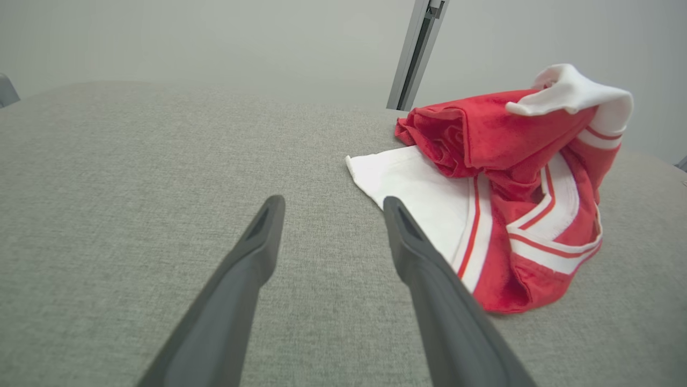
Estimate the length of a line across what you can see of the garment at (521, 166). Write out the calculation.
Real span ~ 14.5 cm
Edges: (454, 101), (601, 243)
Span in the image = sqrt((601 - 454)**2 + (243 - 101)**2) = 204 px
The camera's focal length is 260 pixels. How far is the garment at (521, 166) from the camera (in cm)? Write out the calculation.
Distance = focal length * real span / span in the image = 260 * 14.5 / 204 = 18.5 cm
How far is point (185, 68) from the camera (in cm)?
60.8
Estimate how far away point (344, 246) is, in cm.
17.3
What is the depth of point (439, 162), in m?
0.25
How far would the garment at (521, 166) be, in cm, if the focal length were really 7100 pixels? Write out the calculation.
Distance = focal length * real span / span in the image = 7100 * 14.5 / 204 = 504.7 cm
